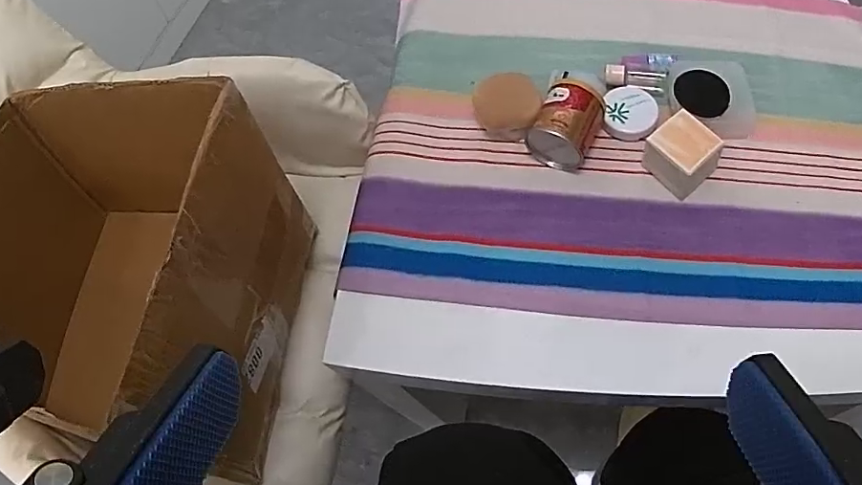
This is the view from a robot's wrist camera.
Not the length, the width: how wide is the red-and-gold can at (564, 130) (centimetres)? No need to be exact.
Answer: The red-and-gold can at (564, 130): about 5 cm.
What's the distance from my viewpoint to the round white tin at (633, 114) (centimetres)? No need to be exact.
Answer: It's about 54 cm away.
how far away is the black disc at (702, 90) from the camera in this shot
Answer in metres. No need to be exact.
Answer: Depth: 0.52 m.
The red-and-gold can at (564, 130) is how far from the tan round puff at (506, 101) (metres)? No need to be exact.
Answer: It's about 0.07 m.
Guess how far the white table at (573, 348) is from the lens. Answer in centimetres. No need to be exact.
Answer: The white table at (573, 348) sits about 45 cm away.
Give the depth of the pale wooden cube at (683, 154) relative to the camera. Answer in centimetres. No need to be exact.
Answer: Looks like 48 cm.
